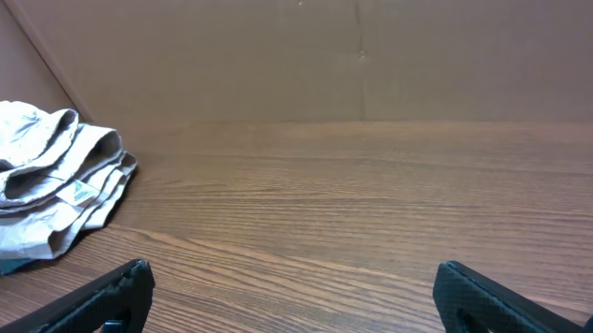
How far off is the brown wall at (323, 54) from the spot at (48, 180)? approx. 495 mm
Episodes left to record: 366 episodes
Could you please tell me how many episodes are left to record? 366 episodes
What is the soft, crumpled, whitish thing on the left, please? cloth
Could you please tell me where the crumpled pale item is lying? on the wooden table
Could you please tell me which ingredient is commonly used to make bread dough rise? yeast
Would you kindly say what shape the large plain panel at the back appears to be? rectangular
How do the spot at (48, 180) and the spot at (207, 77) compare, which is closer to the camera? the spot at (48, 180)
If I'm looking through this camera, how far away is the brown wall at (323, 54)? approx. 577 mm
